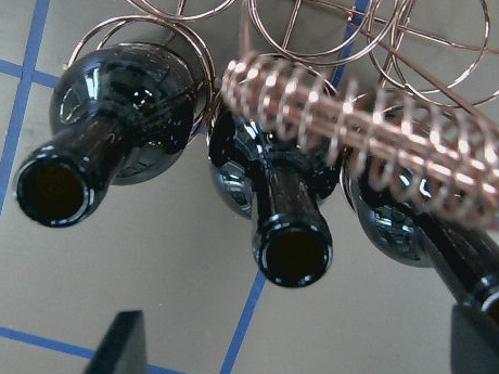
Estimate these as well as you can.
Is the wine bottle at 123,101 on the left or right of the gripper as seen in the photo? left
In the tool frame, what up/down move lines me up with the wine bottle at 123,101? Up 2.6 in.
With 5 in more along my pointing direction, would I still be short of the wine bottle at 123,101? No.
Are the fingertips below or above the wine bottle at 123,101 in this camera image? Below.
